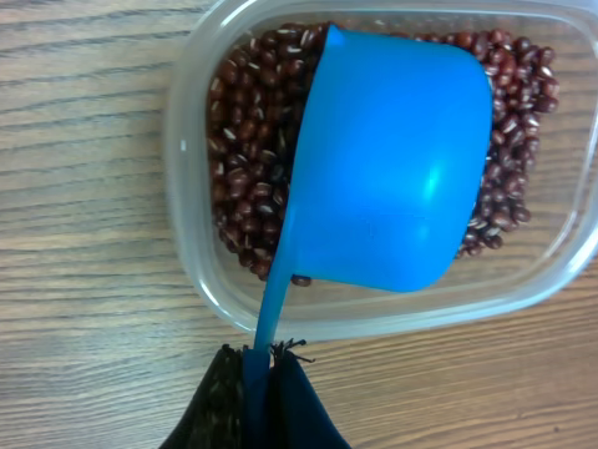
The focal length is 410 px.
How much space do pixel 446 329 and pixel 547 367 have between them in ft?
0.320

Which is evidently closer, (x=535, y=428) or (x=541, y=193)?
(x=541, y=193)

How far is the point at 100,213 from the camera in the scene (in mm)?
178

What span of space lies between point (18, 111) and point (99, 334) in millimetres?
112

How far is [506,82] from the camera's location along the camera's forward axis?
16.3 centimetres

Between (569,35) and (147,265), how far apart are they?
23.9 cm

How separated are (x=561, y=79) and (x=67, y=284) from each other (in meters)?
0.270

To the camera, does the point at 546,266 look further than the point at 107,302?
Yes

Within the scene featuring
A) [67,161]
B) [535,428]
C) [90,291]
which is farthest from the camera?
[535,428]

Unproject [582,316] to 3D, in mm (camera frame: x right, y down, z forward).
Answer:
(192, 62, 289)

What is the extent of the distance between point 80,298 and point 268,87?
0.439 feet

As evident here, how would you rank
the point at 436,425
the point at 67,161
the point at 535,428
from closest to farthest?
the point at 67,161
the point at 436,425
the point at 535,428

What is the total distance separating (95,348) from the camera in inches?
7.87

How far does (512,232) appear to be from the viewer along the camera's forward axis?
0.247 metres

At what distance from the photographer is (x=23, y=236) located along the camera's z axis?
17.2 cm

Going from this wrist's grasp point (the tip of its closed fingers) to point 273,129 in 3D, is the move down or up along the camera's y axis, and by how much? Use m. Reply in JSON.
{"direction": "up", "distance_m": 0.073}

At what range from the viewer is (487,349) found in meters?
0.276

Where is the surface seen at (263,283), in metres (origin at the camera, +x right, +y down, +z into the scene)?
(-0.019, 0.031, 0.210)

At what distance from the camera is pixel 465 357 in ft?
0.895

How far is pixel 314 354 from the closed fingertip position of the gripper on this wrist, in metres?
0.152

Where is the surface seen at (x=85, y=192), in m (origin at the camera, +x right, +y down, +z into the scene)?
(-0.096, -0.014, 0.173)

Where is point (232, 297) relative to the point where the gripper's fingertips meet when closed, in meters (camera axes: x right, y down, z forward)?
(-0.027, 0.003, 0.113)

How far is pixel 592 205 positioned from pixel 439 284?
0.344 feet

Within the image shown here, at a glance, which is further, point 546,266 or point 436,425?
point 436,425

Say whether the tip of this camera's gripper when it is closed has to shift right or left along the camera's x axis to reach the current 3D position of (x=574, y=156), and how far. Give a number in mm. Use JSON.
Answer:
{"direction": "right", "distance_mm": 163}

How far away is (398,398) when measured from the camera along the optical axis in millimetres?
270

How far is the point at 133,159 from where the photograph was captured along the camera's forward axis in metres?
0.174
